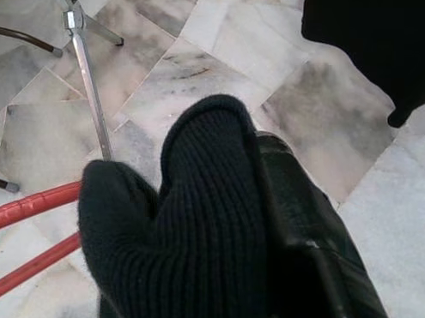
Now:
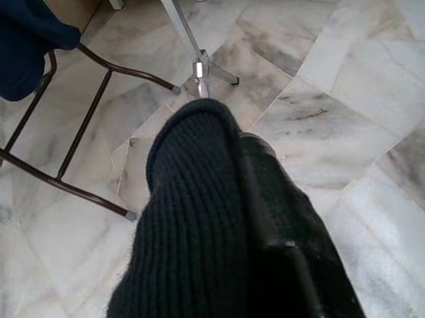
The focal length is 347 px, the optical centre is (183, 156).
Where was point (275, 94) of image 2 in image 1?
[159, 55]
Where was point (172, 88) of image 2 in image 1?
[52, 50]
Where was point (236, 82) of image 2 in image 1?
[121, 43]
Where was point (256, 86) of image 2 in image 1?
[141, 46]
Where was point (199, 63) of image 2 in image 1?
[70, 13]
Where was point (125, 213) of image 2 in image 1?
[5, 184]
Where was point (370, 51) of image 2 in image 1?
[245, 13]
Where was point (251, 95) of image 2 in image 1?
[137, 56]
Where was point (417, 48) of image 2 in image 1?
[283, 11]
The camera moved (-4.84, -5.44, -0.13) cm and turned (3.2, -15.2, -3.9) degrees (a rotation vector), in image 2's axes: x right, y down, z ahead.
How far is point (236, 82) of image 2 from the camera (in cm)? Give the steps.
Match in image 1: (121, 43)
Lens distortion: small
With the camera's turn undone = (121, 43) rotated by (-3.2, 15.2, 3.9) degrees = (221, 64)
Disparity in y = 64 - 82 = -18 px
Pixels from centre = 64 - 156 = -92 px
Depth = (focal length · move down - pixels from centre · move ahead) / disparity = (347 · (-5.44) - (-92) · (-0.13)) / (-18) = (-1887.68 - 11.96) / (-18) = -1899.64 / (-18) = 105.5 cm
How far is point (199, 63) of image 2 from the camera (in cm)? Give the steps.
Match in image 1: (70, 13)
Lens distortion: small
With the camera's turn undone = (70, 13) rotated by (-3.2, 15.2, 3.9) degrees = (176, 37)
Disparity in y = 37 - 63 = -26 px
Pixels from centre = 37 - 156 = -119 px
Depth = (focal length · move down - pixels from centre · move ahead) / disparity = (347 · (-5.44) - (-119) · (-0.13)) / (-26) = (-1887.68 - 15.47) / (-26) = -1903.15 / (-26) = 73.2 cm
